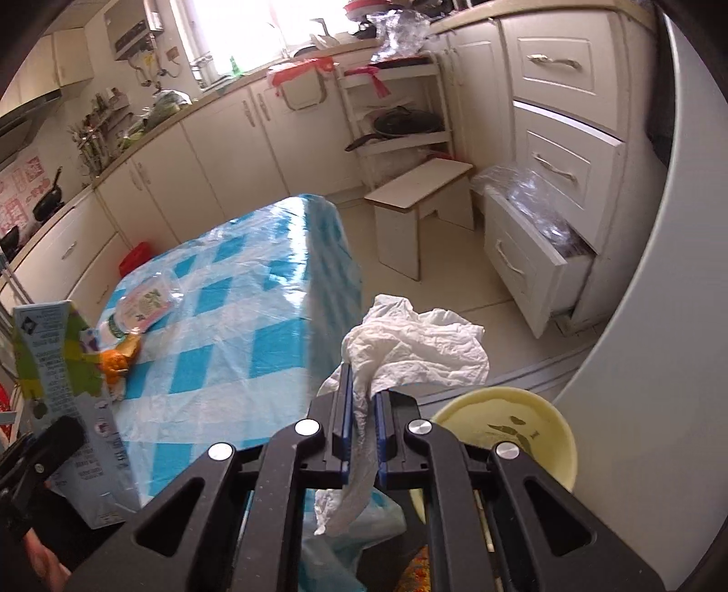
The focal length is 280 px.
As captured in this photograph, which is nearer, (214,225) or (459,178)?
(459,178)

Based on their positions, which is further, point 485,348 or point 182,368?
point 485,348

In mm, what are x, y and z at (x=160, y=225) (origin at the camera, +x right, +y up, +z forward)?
(-1154, 453, 1237)

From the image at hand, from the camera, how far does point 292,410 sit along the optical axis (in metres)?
0.191

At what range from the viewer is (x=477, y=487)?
0.063 meters

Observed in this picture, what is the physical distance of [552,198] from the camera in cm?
45.7

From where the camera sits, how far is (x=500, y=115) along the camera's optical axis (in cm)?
53.3

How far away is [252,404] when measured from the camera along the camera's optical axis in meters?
0.203

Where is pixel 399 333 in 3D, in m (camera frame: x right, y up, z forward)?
(0.015, -0.012, 0.121)

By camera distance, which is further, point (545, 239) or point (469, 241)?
point (469, 241)

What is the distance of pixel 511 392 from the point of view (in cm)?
32.6

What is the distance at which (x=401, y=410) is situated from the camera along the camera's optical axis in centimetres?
9.0

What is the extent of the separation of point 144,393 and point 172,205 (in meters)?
1.372

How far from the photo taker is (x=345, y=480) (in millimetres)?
67

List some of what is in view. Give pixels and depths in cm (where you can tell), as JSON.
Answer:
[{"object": "white fridge", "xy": [659, 318]}, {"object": "half-open drawer", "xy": [528, 255], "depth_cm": 50.2}, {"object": "crumpled white tissue", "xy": [409, 346], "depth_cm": 11.7}, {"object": "small white stool", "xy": [418, 200], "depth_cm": 70.4}, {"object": "pale yellow bin", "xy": [509, 423], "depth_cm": 37.7}]

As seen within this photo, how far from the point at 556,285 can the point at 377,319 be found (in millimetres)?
465

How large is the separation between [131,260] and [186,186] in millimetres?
524

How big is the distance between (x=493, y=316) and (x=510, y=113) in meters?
0.538
